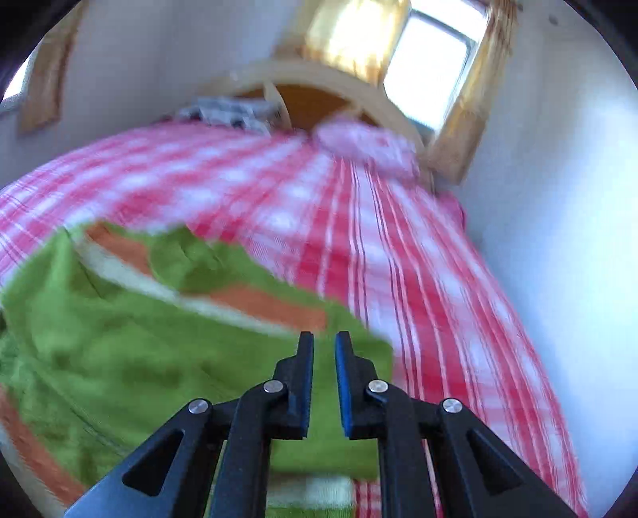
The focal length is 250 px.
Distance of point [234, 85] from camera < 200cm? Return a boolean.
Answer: true
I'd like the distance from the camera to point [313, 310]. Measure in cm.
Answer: 27.2cm
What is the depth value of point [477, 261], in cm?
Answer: 64.6cm
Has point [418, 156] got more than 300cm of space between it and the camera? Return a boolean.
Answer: false
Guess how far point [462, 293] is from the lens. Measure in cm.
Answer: 43.7cm
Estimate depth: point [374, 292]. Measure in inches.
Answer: 13.6in
